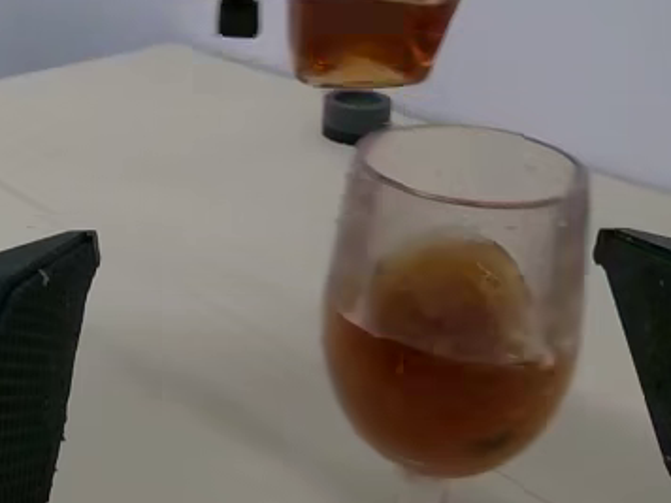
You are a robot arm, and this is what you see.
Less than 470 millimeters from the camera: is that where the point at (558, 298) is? Yes.
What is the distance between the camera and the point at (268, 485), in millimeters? Roughly 309 millimeters.
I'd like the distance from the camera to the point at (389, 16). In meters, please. Roughly 0.233 meters.
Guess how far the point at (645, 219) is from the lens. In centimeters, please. Roughly 56.6 centimeters.
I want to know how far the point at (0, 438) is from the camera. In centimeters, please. Roughly 6.8 centimeters.
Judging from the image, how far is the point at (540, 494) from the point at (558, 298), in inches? Roughly 5.9 inches.
